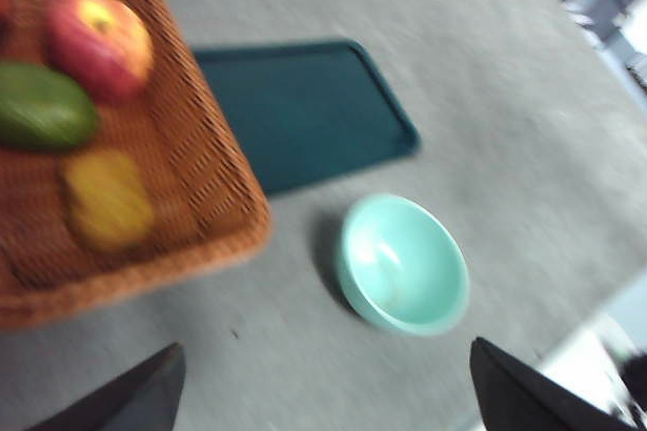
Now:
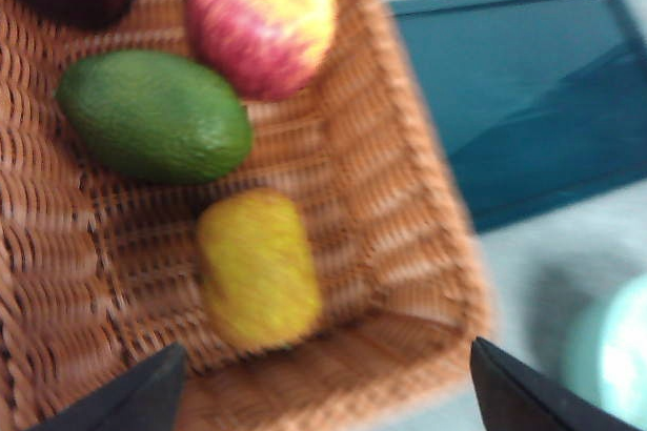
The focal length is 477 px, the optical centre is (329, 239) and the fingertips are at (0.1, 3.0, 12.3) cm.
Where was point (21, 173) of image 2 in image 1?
out of view
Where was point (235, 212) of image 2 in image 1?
[91, 160]
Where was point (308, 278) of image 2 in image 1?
[146, 199]
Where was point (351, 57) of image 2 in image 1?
[169, 74]
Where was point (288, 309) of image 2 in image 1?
[132, 217]
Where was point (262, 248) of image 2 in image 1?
[111, 178]
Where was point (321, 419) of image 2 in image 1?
[153, 269]
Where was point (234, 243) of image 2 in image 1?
[90, 176]
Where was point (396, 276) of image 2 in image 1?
[213, 210]
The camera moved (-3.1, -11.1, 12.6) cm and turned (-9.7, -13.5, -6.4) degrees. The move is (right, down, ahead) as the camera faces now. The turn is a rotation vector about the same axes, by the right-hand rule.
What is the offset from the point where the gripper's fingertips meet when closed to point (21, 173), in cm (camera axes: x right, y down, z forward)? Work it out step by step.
Match in image 1: out of view, so can't triangulate
Depth ≈ 19.2 cm
Right of the camera = (x − centre x) × depth ÷ focal length = (21 − 329) × 19.2 ÷ 477 = -12.4 cm
Down from the camera = (y − centre y) × depth ÷ focal length = (173 − 239) × 19.2 ÷ 477 = -2.7 cm
From the fingertips = (right, down, depth) − fingertips = (-12.4, -2.7, 19.2) − (0.1, 3.0, 12.3) = (-12.5, -5.7, 6.9) cm
If I closed now, would that point be between the fingertips? no
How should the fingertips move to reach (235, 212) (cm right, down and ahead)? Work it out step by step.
Match in image 1: (91, 160)
Lens distortion: small
Corrected for the turn = (91, 160) rotated by (9.7, 13.5, 6.4) degrees = (225, 64)
Disparity in y = 64 − 212 = -148 px
Pixels from centre = 64 − 239 = -175 px
Depth = (focal length × move down − pixels from centre × move ahead) ÷ disparity = (477 × (-11.1) − (-175) × 12.6) ÷ (-148) = (-5294.7 − (-2205)) ÷ (-148) = -3089.7 ÷ (-148) = 20.9 cm
Right of the camera = (x − centre x) × depth ÷ focal length = (235 − 329) × 20.9 ÷ 477 = -4.1 cm
Down from the camera = (y − centre y) × depth ÷ focal length = (212 − 239) × 20.9 ÷ 477 = -1.2 cm
From the fingertips = (right, down, depth) − fingertips = (-4.1, -1.2, 20.9) − (0.1, 3.0, 12.3) = (-4.2, -4.2, 8.6) cm
If I closed now, would that point be between the fingertips? no
